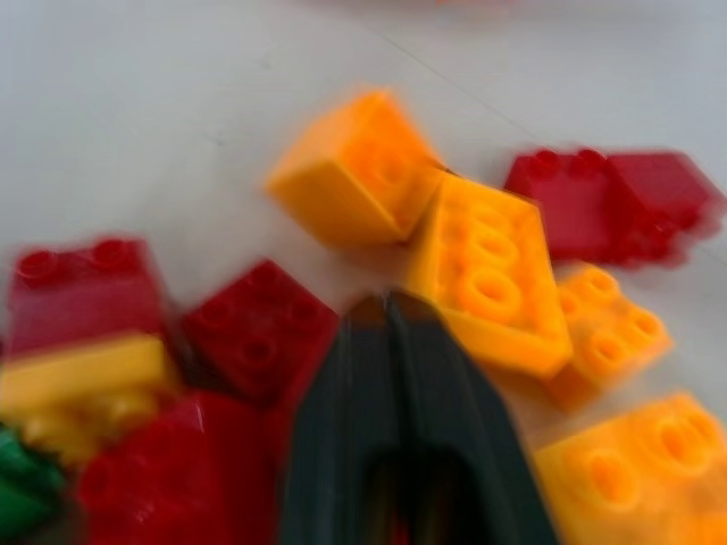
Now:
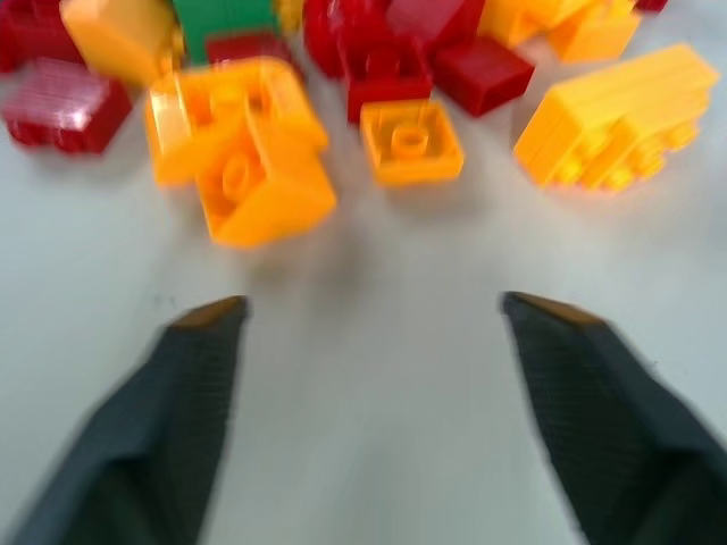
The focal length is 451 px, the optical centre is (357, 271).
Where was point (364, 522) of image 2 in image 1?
out of view
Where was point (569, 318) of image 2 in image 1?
on the gripper
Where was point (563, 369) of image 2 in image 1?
on the gripper
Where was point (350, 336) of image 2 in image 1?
out of view
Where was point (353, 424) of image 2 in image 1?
out of view
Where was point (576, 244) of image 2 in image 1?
out of view
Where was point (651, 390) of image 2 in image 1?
on the gripper
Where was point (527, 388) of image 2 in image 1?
on the gripper
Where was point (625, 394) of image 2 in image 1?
on the gripper
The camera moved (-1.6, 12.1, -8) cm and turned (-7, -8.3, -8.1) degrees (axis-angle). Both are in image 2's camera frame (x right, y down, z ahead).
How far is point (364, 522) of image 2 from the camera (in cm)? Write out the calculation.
Same point in image 1: out of view, so can't triangulate
Estimated depth ≈ 11.0 cm
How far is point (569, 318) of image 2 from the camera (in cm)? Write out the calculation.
Same point in image 1: it moves with the camera, so can't triangulate
Estimated depth ≈ 7.9 cm
